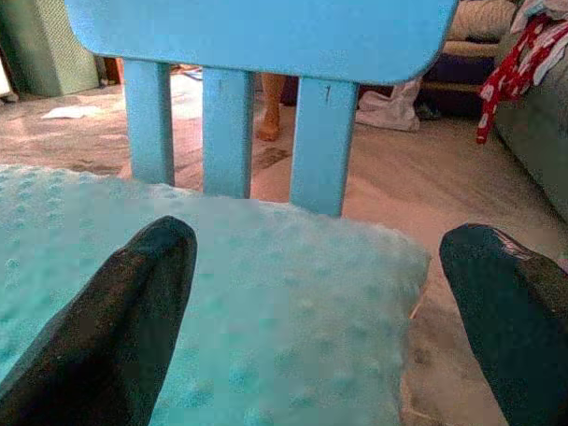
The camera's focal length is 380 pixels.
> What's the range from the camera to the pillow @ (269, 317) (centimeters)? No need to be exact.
18 centimeters.
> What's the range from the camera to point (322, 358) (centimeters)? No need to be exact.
16 centimeters.
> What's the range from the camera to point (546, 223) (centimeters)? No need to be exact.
94 centimeters.
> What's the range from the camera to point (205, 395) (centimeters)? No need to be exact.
14 centimeters.
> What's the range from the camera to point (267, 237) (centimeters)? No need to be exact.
24 centimeters.
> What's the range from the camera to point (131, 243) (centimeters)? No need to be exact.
9 centimeters.
